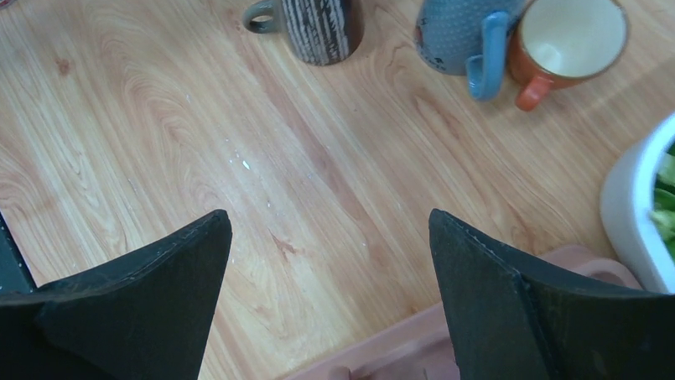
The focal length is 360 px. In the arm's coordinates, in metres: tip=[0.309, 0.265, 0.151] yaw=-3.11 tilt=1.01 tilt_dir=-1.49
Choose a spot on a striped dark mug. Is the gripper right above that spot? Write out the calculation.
Striped dark mug: pixel (311, 10)
Where the gripper would land: (340, 222)
Offset right in the picture ≈ -0.013 m
Offset up in the picture ≈ 0.138 m
Picture right, in the arm's axes = (cos(yaw), sin(yaw)) = (cos(-3.11), sin(-3.11)) = (-1.000, -0.032)
Picture up, in the arm's axes = (-sin(yaw), cos(yaw)) = (0.032, -1.000)
Move = offset right · picture right + offset up · picture up = -0.013 · (-1.000, -0.032) + 0.138 · (0.032, -1.000) = (0.017, -0.138) m
New position = tip + move = (0.309, 0.265) + (0.017, -0.138) = (0.326, 0.127) m
Distance to move = √(0.017² + (-0.138)²) = 0.139 m
Lined up (within 0.02 m)? 0.139 ≥ 0.02, so no
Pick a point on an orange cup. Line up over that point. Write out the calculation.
Orange cup: pixel (570, 38)
Where the gripper would land: (340, 222)
Offset right in the picture ≈ 0.153 m
Offset up in the picture ≈ 0.114 m
Picture right, in the arm's axes = (cos(yaw), sin(yaw)) = (cos(-3.11), sin(-3.11)) = (-1.000, -0.032)
Picture up, in the arm's axes = (-sin(yaw), cos(yaw)) = (0.032, -1.000)
Move = offset right · picture right + offset up · picture up = 0.153 · (-1.000, -0.032) + 0.114 · (0.032, -1.000) = (-0.149, -0.119) m
New position = tip + move = (0.309, 0.265) + (-0.149, -0.119) = (0.160, 0.146) m
Distance to move = √((-0.149)² + (-0.119)²) = 0.191 m
Lined up already (within 0.02 m)? 0.191 ≥ 0.02, so no
